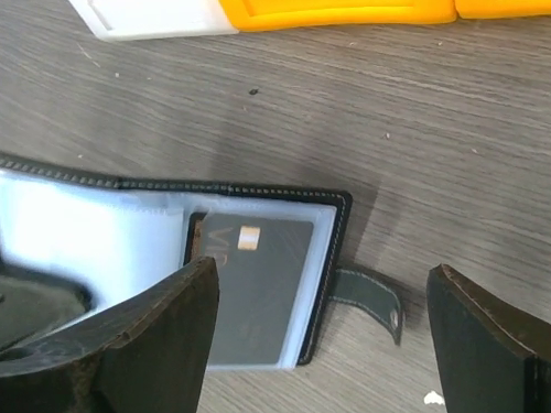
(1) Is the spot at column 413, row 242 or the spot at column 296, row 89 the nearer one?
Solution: The spot at column 413, row 242
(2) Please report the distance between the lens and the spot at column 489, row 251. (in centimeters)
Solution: Approximately 20.5cm
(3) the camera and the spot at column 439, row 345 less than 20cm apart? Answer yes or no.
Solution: Yes
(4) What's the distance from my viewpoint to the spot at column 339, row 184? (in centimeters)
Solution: Approximately 25.2cm
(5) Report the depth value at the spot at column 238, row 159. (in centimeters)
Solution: Approximately 29.5cm
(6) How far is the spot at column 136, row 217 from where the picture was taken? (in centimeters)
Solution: Approximately 18.7cm
